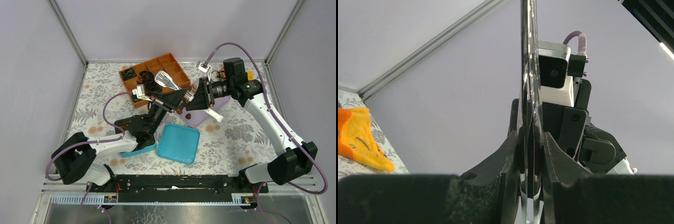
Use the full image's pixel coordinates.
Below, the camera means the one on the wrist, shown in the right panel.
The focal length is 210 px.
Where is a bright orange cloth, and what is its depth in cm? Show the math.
Pixel: (356, 136)
Endpoints: (360, 107), (360, 163)
Size in pixels = 163 - 107 = 56 px
True size: about 14.5 cm
Depth = focal length * true size / size in pixels = 210 * 14.5 / 56 = 54.4 cm
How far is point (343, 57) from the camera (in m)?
0.587
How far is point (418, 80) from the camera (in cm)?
77.0
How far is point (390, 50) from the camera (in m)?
0.673
